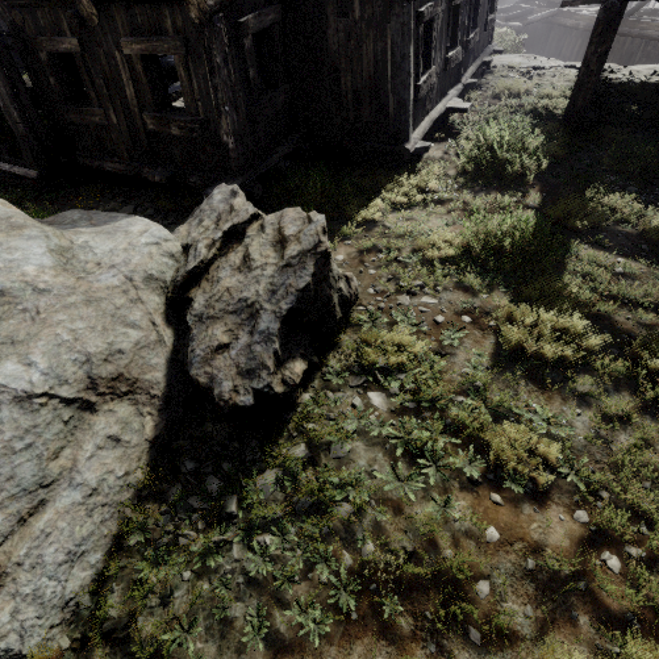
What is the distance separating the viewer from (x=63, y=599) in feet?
10.5

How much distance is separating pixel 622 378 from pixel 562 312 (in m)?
0.92

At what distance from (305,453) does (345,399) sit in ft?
2.45

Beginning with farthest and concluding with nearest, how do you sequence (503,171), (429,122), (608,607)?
(429,122), (503,171), (608,607)

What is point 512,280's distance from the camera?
5.69 meters

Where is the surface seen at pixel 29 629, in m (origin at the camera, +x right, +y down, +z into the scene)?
(-2.07, 2.07, 2.97)

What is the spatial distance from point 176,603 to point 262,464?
124 centimetres

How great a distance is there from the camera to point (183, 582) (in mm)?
3375

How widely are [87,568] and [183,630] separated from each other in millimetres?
935

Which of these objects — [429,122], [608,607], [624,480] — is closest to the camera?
[608,607]

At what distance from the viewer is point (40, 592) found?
307 centimetres

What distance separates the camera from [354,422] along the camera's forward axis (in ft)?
14.1

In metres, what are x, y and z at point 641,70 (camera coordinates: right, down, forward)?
(10.18, -8.47, 13.50)

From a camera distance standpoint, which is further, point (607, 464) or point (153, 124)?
point (153, 124)

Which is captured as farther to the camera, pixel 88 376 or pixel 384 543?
pixel 88 376

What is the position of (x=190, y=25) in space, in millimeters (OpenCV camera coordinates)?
(-2081, -4553, 6191)

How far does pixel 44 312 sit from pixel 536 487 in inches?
187

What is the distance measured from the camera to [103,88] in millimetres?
7590

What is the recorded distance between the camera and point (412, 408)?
442 cm

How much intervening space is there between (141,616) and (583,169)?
31.8 ft

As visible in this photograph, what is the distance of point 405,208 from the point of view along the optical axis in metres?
7.50

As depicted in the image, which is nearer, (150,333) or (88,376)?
(88,376)

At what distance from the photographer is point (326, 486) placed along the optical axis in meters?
3.72
